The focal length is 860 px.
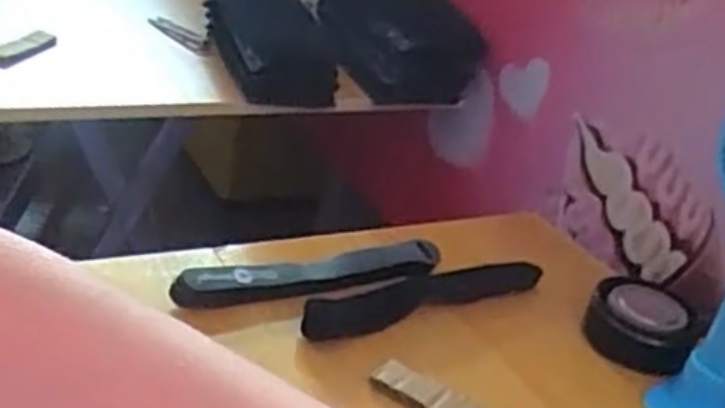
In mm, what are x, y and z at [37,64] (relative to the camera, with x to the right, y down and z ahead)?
(-395, -171, 1003)

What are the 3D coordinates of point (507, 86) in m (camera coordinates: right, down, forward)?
(0.141, -0.118, 0.904)

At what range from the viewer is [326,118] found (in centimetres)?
90.0

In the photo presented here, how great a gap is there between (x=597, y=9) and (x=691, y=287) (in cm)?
28.0

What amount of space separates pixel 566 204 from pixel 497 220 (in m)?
0.104

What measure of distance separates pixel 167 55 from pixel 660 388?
630mm

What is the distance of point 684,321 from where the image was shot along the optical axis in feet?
2.044

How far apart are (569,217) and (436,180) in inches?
7.27

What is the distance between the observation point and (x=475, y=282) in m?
0.648

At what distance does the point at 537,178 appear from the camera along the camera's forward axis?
96.8cm

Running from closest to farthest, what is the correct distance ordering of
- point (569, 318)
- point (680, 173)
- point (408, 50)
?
point (569, 318) → point (680, 173) → point (408, 50)

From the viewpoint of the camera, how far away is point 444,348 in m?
0.582

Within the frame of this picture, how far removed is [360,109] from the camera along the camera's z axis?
2.956 ft

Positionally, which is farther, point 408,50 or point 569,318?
point 408,50

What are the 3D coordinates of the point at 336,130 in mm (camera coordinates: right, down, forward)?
(-31, -78, 923)

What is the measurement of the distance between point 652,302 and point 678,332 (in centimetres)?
3.5

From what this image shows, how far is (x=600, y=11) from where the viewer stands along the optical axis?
846 millimetres

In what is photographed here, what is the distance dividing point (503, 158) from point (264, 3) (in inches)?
12.91

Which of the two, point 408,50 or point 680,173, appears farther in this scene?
point 408,50

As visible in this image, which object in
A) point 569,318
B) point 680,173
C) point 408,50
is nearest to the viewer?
point 569,318

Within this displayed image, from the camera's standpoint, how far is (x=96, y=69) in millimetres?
977

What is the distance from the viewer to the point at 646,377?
60.4 cm

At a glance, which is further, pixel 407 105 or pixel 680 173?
pixel 407 105
